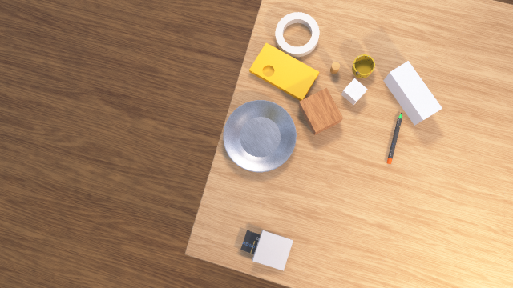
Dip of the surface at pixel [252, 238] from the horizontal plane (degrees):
0
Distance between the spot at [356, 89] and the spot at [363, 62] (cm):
9.2
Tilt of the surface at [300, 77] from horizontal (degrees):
0
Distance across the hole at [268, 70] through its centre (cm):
3.1
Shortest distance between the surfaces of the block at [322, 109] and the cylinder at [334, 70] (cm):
5.4
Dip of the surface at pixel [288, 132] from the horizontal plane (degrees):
30
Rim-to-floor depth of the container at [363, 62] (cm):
2.9
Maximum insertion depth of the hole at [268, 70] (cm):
0.9
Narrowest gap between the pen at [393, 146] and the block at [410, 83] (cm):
1.1
